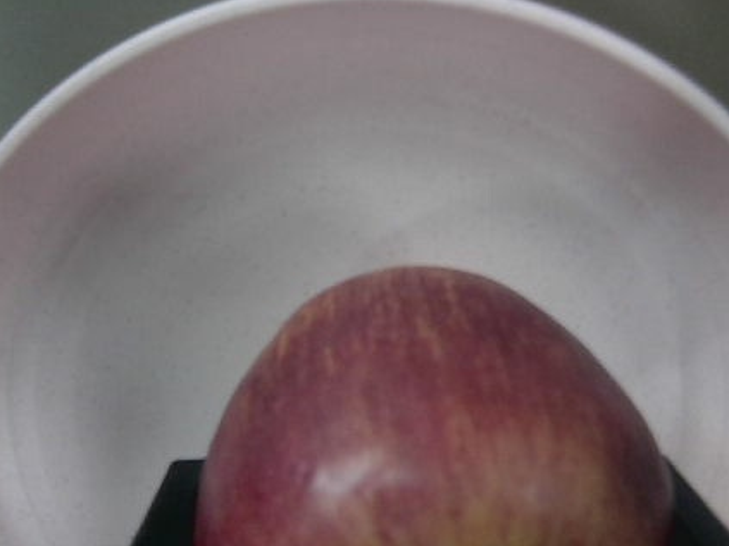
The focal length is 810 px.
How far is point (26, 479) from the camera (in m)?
0.187
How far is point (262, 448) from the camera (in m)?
0.107
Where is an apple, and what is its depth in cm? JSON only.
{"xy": [435, 515], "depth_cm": 9.6}
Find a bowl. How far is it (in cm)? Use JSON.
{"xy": [281, 143], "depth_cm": 16.2}
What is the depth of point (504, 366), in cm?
10.9
